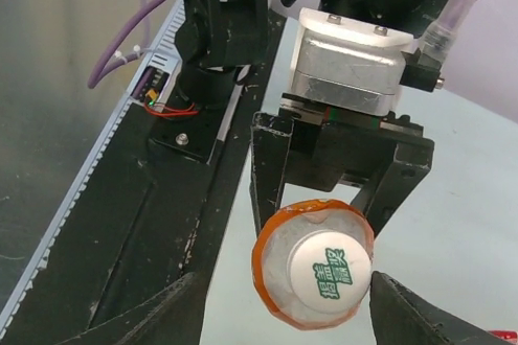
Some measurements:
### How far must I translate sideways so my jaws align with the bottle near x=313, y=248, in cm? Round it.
1 centimeter right, more or less.

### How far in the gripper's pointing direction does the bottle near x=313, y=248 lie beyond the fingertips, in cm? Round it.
Around 1 centimeter to go.

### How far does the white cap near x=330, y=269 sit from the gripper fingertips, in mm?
17 millimeters, roughly.

